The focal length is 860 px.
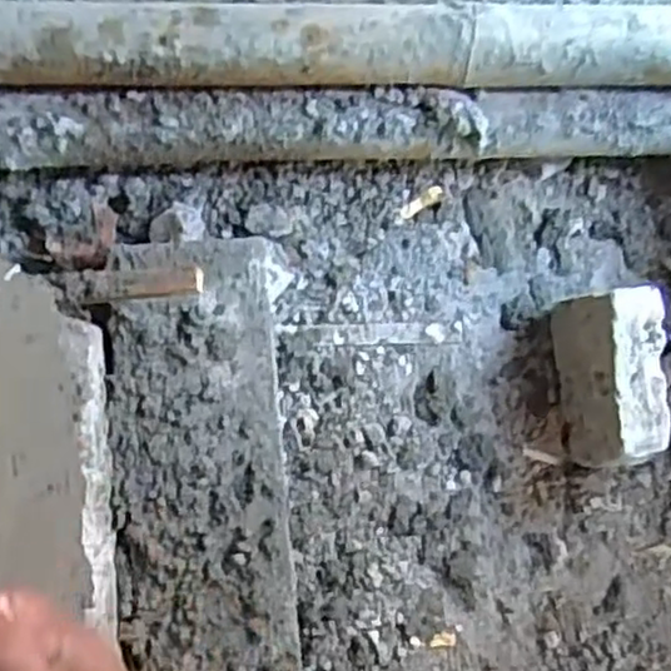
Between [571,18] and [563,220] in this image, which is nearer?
[571,18]

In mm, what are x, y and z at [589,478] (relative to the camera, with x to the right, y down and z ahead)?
(312, 177, 1048)

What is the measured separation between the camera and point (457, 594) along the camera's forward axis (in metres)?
1.04

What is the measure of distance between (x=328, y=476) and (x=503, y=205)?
39.8cm

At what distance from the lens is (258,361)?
3.213 ft

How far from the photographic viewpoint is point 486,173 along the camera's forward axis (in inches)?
42.15

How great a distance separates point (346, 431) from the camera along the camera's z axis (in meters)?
1.04

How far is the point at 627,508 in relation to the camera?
106.0 centimetres

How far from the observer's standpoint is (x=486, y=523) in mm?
1049

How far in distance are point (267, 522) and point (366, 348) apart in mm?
239

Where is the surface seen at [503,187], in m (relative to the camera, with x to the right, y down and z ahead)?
(0.210, -0.183, 1.072)

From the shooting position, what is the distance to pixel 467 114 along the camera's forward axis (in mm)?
951

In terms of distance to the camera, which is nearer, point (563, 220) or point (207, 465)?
point (207, 465)

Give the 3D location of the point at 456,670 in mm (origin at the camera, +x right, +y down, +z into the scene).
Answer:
(148, 408, 1033)

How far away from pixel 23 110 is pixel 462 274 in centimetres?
53.5

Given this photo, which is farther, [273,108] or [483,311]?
[483,311]

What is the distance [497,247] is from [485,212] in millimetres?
46

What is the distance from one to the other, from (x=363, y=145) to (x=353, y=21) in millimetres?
134

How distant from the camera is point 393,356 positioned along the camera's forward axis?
1049 mm

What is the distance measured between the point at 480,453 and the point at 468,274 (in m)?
0.22

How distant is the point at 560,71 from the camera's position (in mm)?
926
